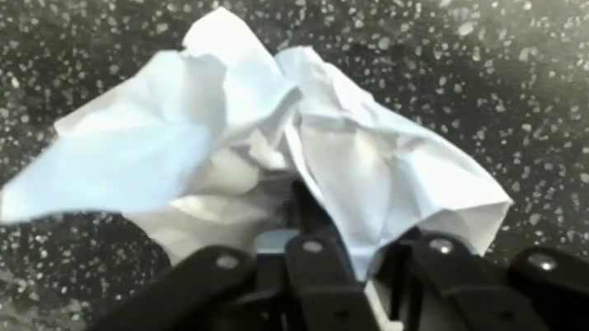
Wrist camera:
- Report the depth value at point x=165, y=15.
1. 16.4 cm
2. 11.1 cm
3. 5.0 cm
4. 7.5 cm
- 1. 16.4 cm
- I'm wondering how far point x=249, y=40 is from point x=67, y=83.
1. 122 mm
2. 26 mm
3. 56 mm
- 3. 56 mm
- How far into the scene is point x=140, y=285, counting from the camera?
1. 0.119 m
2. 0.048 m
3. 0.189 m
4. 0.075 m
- 3. 0.189 m
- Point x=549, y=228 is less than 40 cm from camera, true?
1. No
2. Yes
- 2. Yes
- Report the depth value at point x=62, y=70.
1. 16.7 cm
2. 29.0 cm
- 1. 16.7 cm
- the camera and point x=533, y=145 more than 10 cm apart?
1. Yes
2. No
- 1. Yes
